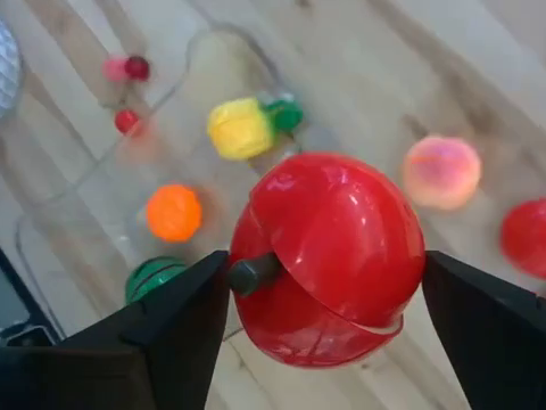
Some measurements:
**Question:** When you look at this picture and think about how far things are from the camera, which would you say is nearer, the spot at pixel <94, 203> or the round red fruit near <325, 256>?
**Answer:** round red fruit near <325, 256>

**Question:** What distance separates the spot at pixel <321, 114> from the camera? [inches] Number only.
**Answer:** 12.3

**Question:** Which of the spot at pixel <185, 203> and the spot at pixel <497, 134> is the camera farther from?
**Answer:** spot at pixel <185, 203>

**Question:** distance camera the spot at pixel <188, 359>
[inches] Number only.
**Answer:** 2.9

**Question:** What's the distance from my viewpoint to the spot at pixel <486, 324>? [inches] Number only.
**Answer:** 3.0

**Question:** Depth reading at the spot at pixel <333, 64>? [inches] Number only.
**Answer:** 12.0

